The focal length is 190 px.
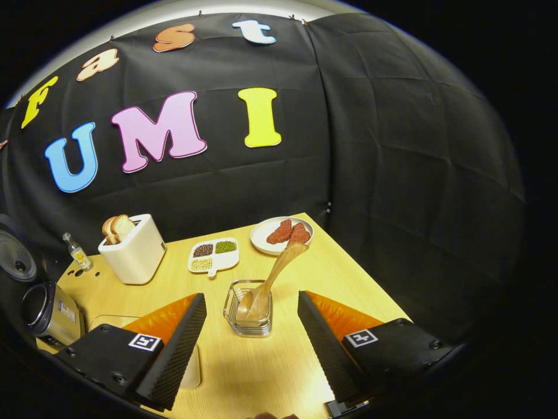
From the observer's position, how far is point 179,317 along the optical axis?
3.49 inches

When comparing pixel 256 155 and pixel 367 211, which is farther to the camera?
pixel 367 211

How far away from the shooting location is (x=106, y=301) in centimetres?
30.0

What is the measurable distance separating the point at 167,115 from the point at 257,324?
77.7cm

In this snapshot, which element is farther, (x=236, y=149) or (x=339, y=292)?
(x=236, y=149)

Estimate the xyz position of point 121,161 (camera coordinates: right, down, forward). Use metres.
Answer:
(-0.591, -0.221, 0.504)

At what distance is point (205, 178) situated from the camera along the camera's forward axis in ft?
2.25

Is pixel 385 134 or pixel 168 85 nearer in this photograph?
pixel 168 85

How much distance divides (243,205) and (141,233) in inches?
17.61

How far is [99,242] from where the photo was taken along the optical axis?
0.54 m

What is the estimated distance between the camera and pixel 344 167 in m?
0.87

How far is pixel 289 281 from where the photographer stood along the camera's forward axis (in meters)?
0.41

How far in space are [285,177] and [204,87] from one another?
22.42 inches

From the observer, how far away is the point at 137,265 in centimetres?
37.8

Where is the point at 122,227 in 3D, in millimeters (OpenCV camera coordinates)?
(-426, 56, 378)

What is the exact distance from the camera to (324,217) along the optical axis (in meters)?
1.03

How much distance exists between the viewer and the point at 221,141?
66.0 cm

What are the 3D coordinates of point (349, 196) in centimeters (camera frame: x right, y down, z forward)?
(35.8, -7.5, 89.2)

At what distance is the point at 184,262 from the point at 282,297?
1.093 ft

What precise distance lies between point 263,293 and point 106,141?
0.80m

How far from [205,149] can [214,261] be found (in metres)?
0.47

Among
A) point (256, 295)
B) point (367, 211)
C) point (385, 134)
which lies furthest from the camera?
point (367, 211)

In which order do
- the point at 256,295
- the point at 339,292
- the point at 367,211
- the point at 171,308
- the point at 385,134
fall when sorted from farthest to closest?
the point at 367,211
the point at 385,134
the point at 339,292
the point at 256,295
the point at 171,308
